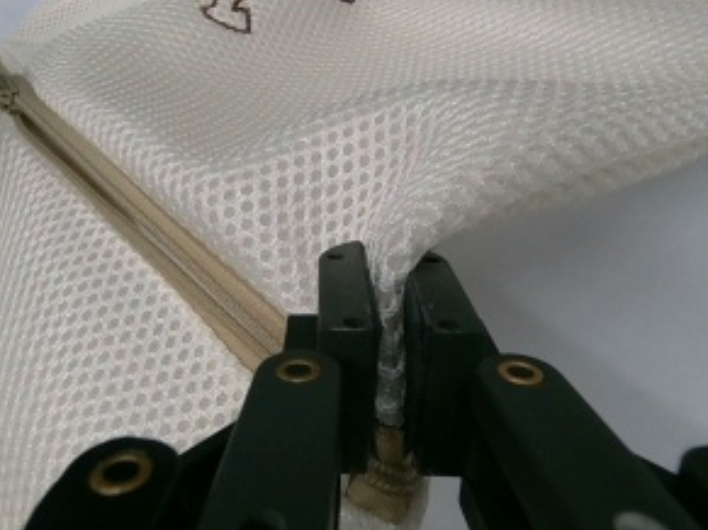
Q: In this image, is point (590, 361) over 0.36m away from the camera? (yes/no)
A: no
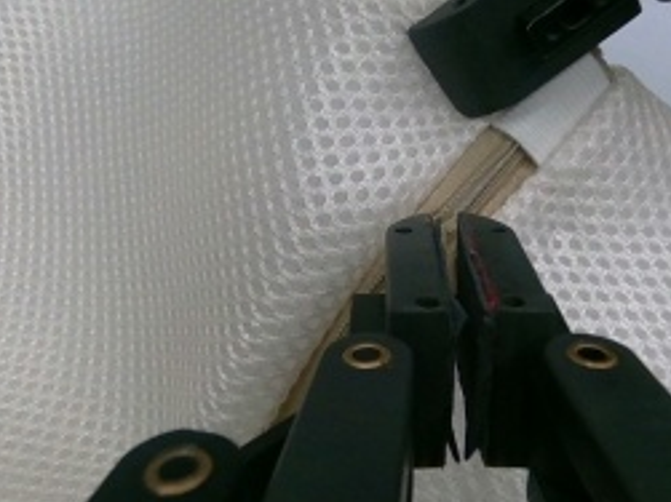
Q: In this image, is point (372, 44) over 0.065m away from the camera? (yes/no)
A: yes
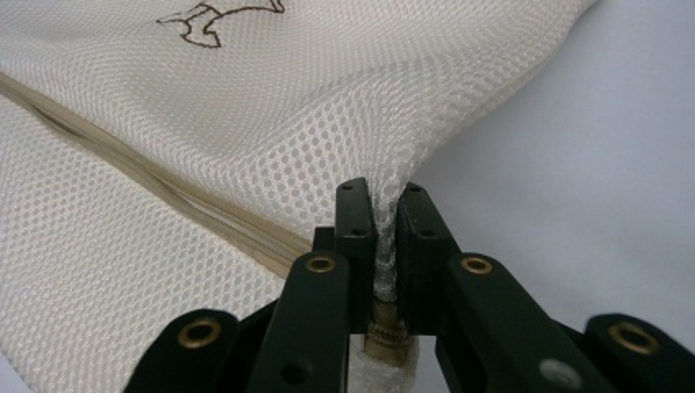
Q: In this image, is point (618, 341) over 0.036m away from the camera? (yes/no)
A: yes
